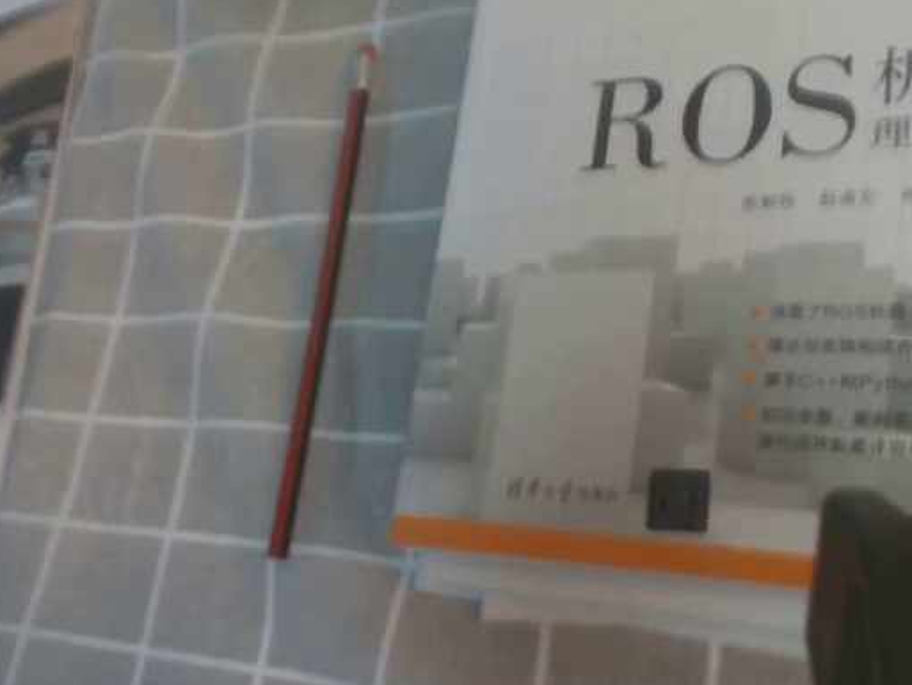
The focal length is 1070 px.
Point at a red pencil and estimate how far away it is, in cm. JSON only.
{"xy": [324, 301], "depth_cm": 36.7}
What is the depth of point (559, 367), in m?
0.282
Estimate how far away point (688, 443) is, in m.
0.262
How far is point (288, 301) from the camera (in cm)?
37.9
